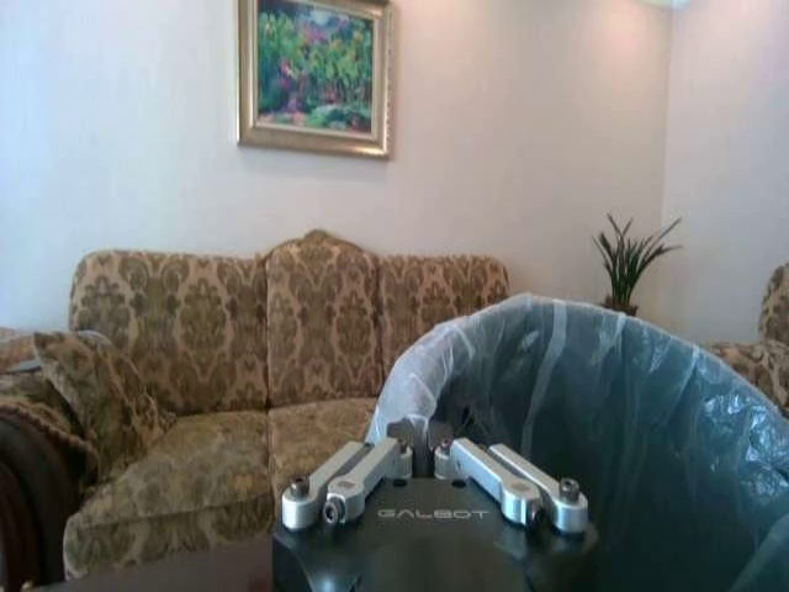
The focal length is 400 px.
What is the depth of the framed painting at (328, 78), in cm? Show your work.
Real span ≈ 77.4 cm
Endpoints: (239, 78), (390, 78)
Span in the image = 390 − 239 = 151 px
Distance = focal length × real span / span in the image = 400 × 77.4 / 151 = 205.0 cm
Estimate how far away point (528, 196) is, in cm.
257.4
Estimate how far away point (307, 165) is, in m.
2.11
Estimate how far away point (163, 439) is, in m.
1.38
